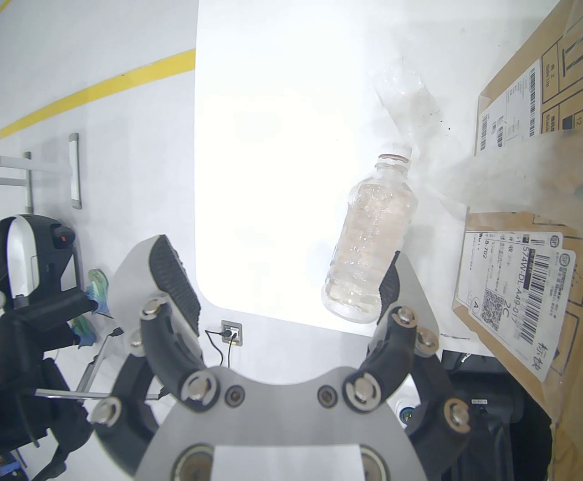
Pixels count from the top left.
I want to know how far the surface at <222, 192> is from the surface at <385, 9>. Roughly is fine.
Answer:
about 30 cm
I want to know how far the surface at <84, 64> is from the surface at <51, 284>. Roughly is fine.
Answer:
about 138 cm
I want to know how far the surface at <133, 175> is from the surface at <321, 42>. Roughly is fine.
Answer:
about 125 cm
the depth at the surface at <133, 175>? Roughly is fine.
Answer:
about 115 cm
